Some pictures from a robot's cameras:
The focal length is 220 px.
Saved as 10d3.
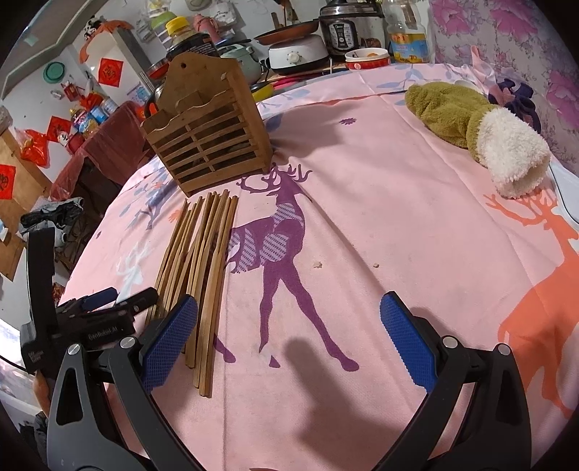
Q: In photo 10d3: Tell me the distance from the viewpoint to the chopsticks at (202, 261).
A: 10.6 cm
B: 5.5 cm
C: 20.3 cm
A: C
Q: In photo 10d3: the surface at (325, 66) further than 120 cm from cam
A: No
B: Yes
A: A
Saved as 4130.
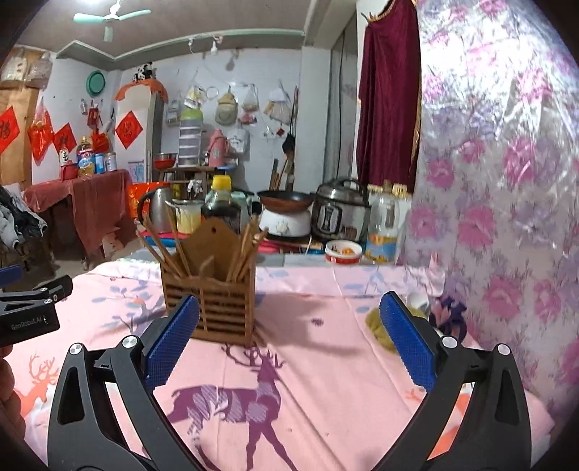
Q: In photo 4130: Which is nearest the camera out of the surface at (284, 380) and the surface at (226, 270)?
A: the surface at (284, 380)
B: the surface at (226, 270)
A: A
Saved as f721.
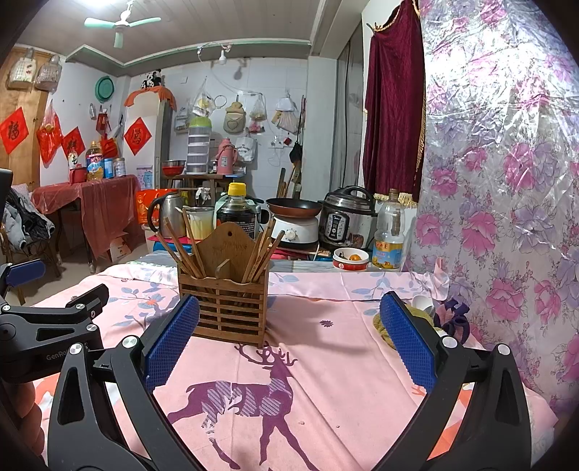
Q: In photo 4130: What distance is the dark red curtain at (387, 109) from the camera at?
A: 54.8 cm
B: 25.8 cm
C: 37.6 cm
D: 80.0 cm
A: D
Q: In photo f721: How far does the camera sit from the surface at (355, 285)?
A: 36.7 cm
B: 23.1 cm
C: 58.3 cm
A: C
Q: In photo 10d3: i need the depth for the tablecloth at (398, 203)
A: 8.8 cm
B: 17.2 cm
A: B
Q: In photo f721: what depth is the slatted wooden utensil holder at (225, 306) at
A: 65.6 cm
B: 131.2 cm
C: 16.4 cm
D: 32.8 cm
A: D
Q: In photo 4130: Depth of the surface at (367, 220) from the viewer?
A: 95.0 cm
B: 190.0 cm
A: A
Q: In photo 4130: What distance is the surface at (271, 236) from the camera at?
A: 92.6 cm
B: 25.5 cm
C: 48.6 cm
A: A
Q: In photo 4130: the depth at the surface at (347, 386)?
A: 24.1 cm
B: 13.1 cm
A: A
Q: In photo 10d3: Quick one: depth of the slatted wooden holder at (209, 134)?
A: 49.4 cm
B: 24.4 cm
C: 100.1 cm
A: B
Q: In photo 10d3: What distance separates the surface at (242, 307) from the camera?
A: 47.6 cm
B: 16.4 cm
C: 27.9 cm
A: B
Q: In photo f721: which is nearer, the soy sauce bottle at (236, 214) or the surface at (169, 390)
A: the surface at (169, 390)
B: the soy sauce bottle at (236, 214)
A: A
